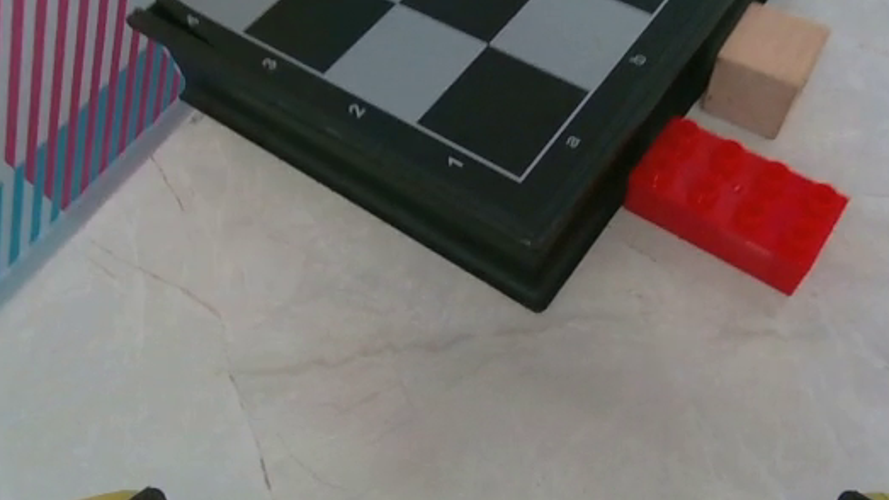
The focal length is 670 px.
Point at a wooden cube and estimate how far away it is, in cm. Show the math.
Pixel: (767, 67)
Edges: (721, 47), (802, 88)
Span in pixels = sqrt((802 - 721)^2 + (88 - 47)^2) = 91 px
Physical span: about 3.0 cm
Distance = focal length * physical span / span in pixels = 670 * 3.0 / 91 = 22.1 cm
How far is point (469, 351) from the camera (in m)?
0.22
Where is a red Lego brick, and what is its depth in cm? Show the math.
Pixel: (736, 201)
Edges: (647, 155), (823, 247)
Span in pixels = sqrt((823 - 647)^2 + (247 - 155)^2) = 199 px
Physical span: about 6.2 cm
Distance = focal length * physical span / span in pixels = 670 * 6.2 / 199 = 20.9 cm
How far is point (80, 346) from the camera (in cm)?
22.8
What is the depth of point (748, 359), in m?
0.21
